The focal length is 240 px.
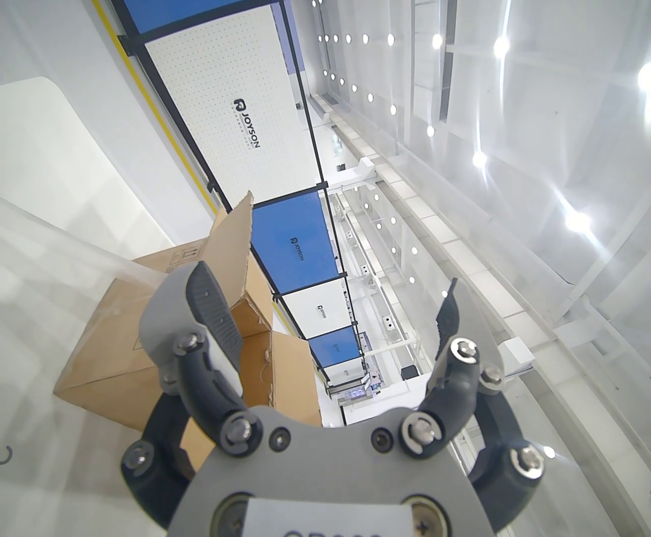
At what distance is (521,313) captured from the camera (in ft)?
16.077

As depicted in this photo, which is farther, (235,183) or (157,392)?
(235,183)

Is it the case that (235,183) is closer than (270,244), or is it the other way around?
(235,183)

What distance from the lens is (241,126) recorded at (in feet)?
6.783

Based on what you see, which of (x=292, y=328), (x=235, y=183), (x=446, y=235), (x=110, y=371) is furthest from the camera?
(x=446, y=235)

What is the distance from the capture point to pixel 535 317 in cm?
481.9

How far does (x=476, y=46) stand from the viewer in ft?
12.820

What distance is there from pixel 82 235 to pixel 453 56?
636.5 cm

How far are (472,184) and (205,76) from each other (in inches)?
208.34

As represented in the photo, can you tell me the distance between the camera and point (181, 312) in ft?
0.272

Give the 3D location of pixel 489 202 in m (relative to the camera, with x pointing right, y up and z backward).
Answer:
(3.269, 1.392, -4.988)

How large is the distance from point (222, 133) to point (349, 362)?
503.1cm

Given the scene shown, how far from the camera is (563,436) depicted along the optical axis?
13.590 ft

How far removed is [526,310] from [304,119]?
5568mm

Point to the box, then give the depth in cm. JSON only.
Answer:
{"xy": [228, 261], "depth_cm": 30.6}

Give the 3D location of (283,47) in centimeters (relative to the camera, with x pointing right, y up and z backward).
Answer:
(-37.5, 168.6, -176.8)

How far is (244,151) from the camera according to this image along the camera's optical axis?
2206mm

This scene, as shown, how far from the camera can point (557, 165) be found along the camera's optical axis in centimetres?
354.0
